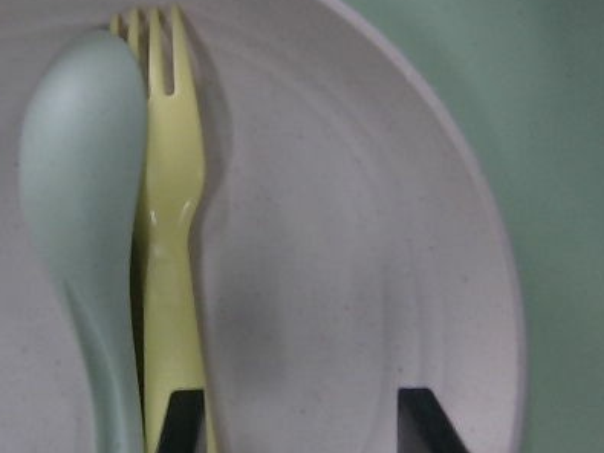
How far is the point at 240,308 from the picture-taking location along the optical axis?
190 millimetres

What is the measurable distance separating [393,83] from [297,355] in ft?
0.25

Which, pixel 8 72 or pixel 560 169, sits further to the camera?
pixel 560 169

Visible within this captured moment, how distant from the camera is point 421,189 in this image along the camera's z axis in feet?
0.60

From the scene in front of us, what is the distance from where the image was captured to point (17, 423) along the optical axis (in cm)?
18.8

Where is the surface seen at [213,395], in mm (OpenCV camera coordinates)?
(-24, 45, 191)

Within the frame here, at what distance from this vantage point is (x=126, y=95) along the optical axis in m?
0.17

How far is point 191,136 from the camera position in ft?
0.58

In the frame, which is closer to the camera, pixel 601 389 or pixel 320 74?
pixel 320 74

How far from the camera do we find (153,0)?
6.81 inches

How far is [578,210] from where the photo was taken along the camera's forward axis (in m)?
0.20

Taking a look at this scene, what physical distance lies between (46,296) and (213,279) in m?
0.04

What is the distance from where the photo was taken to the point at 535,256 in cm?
19.7

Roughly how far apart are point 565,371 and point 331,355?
6.3 cm

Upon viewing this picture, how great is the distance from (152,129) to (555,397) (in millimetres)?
128

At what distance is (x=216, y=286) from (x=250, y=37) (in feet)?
0.22

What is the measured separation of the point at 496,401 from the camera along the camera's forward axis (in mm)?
187

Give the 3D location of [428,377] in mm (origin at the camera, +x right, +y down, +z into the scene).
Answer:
(33, 39, 191)

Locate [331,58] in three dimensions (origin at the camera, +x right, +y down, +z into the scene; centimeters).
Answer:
(0.7, -4.2, 17.6)

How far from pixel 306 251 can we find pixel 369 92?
0.04 m

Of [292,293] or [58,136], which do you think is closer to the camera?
[58,136]
